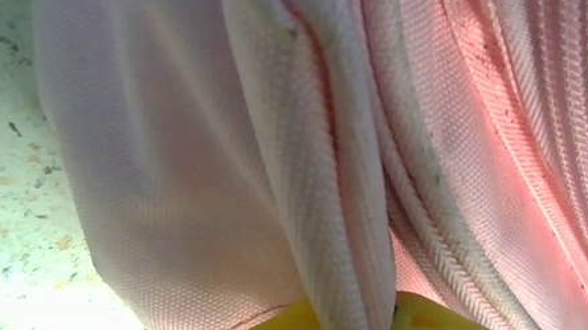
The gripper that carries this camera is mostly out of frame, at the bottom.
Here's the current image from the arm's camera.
Getting the fingertips onto the student bag located at column 337, row 81 requires moving 0.4 centimetres to the left, 4.9 centimetres up and 0.7 centimetres back.
